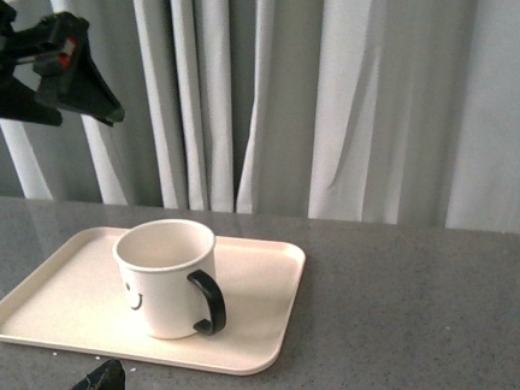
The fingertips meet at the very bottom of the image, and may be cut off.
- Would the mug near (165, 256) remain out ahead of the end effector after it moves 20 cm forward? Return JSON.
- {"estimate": true}
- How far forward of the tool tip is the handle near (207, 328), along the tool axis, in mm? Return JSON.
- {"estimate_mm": 286}
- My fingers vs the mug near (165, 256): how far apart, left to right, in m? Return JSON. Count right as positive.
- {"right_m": -0.132}
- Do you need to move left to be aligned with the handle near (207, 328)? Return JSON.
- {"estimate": true}
